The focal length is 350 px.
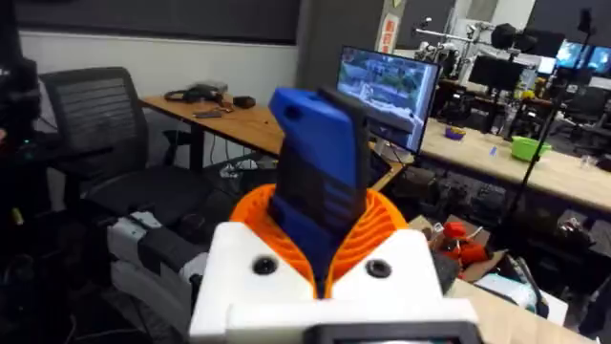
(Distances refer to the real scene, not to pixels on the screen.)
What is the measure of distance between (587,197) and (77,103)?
2.475 metres

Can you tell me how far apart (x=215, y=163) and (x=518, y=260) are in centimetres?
234.6

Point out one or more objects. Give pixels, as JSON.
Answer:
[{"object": "screwdriver", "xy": [320, 182]}]

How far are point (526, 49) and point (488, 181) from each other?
4.744 m

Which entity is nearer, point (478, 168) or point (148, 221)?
point (148, 221)

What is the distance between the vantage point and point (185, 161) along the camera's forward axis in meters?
2.557

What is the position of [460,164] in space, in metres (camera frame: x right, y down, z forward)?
(0.833, -0.010, 1.925)

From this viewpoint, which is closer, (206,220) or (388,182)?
(388,182)

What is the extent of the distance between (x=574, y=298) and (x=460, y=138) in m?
1.104

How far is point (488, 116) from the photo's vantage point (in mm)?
4197

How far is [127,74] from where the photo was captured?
1.790 metres

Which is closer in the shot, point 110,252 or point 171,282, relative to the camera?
point 171,282

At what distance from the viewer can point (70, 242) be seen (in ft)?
6.240

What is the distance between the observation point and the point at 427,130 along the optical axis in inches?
94.05

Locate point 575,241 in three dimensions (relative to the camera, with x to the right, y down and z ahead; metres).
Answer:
(1.480, 0.416, 1.942)

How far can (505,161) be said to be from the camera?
2.047 meters

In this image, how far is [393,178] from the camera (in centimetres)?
158.7

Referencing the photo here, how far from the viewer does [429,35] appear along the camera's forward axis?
209.61 inches
